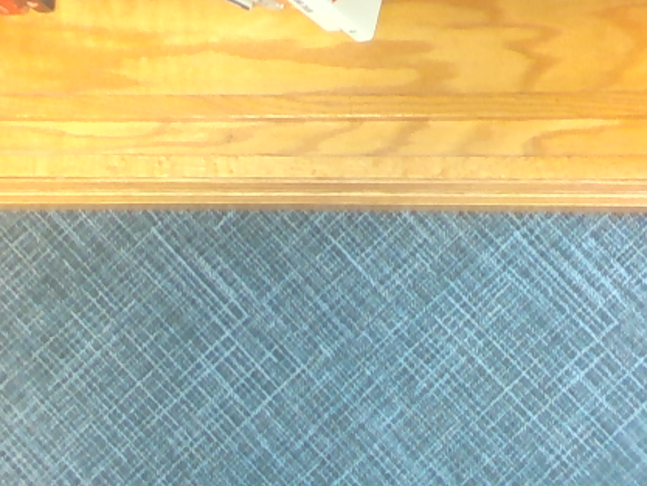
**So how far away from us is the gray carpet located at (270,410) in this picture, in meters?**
approx. 0.81 meters

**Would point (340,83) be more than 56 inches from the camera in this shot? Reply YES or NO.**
NO

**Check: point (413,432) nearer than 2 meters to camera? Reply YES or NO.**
YES

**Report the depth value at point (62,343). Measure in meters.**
approx. 0.81 meters

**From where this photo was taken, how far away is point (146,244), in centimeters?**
approx. 81 centimeters

